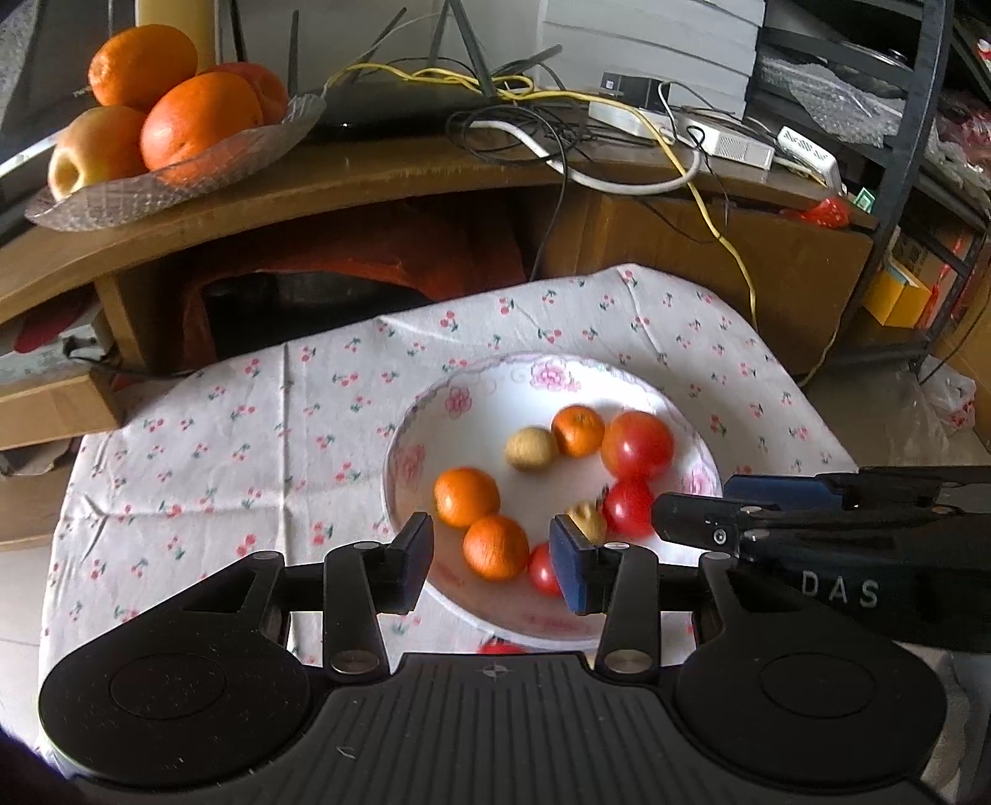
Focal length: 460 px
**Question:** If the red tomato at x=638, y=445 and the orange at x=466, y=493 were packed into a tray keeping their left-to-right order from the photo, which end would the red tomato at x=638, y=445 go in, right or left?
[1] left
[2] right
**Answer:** [2] right

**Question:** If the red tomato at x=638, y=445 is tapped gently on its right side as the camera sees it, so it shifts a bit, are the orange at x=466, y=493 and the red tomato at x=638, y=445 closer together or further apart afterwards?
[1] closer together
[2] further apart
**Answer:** [1] closer together

